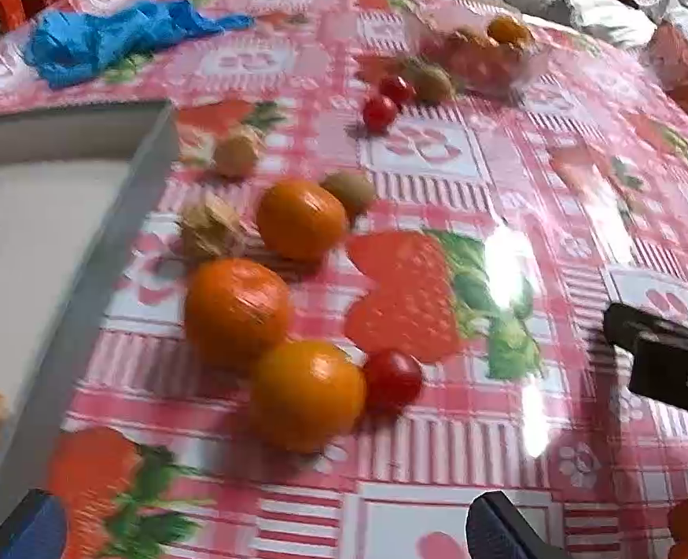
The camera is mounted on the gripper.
Quick one: the kiwi @ (349, 190) or the cherry tomato @ (392, 379), which is farther out from the camera? Return JSON.
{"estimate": "kiwi"}

Depth of the spot at pixel (621, 503) from the viewer? Use centimetres. Return JSON.
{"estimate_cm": 14.4}

Assess if the spot at pixel (196, 170) is at a larger distance from the camera than the spot at pixel (559, 49). Return JSON.
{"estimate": false}

